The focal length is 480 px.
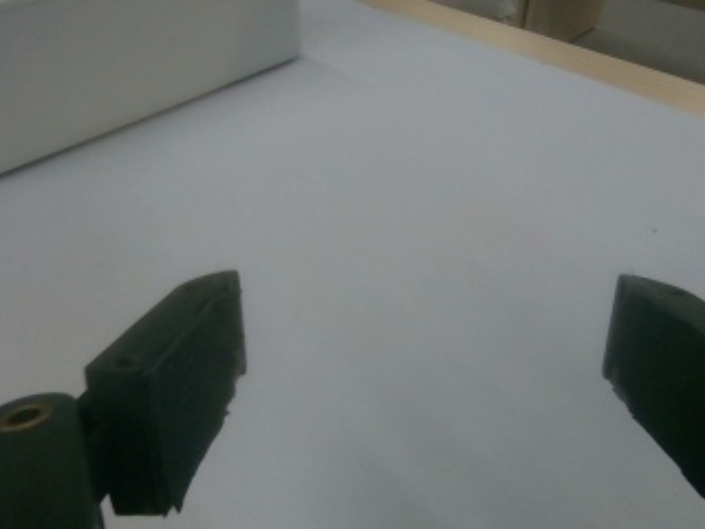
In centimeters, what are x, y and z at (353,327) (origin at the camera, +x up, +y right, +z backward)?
(-2.9, 0.1, -22.1)

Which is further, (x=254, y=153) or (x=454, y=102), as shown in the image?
(x=454, y=102)

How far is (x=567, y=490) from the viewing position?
0.164m

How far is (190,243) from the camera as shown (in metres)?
0.267

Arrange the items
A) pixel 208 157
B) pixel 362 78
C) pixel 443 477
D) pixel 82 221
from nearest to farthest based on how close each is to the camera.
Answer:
pixel 443 477
pixel 82 221
pixel 208 157
pixel 362 78

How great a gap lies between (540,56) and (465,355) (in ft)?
1.158

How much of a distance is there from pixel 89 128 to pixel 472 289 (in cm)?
27.6

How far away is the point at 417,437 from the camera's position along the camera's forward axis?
0.183 meters

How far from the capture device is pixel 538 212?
263 mm

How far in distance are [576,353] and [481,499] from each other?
0.077 m

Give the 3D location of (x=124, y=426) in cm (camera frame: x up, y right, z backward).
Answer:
(-2.2, -3.0, -6.6)

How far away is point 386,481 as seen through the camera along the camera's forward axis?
173 mm

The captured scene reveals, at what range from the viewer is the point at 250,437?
0.189 meters

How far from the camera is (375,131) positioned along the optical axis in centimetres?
33.1

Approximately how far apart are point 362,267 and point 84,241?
157 mm

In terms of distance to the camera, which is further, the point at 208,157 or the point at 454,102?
the point at 454,102

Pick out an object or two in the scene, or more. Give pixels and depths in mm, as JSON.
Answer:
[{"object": "tub", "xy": [102, 76], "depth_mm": 319}]

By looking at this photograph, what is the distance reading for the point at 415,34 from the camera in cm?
43.4
